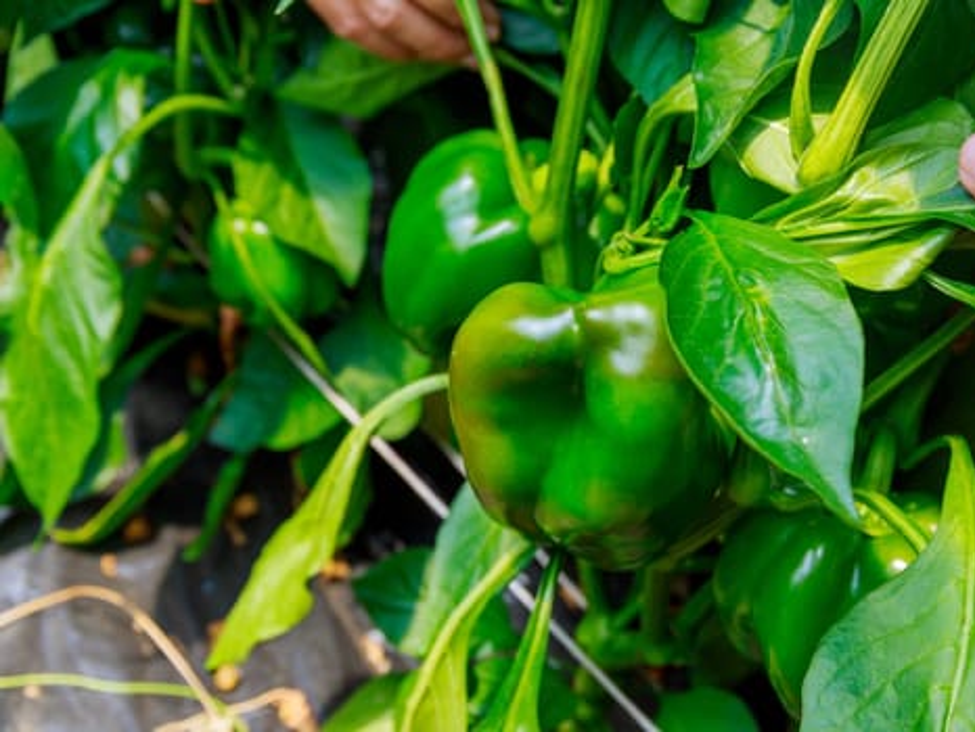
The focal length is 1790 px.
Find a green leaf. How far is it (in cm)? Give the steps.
Pixel: (771, 346)
Endpoints: (697, 212), (854, 519)
Apparent span = sqrt((854 - 697)^2 + (519 - 212)^2) = 345 px
True span: about 9.1 cm
Distance = focal length * true span / apparent span = 1790 * 9.1 / 345 = 47.2 cm
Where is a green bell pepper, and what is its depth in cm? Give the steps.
Pixel: (586, 419)
Endpoints: (492, 293), (676, 542)
Apparent span = sqrt((676 - 492)^2 + (542 - 293)^2) = 310 px
True span: about 9.8 cm
Distance = focal length * true span / apparent span = 1790 * 9.8 / 310 = 56.6 cm
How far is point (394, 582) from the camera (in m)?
0.749
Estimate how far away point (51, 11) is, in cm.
75.5
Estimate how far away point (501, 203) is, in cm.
65.5
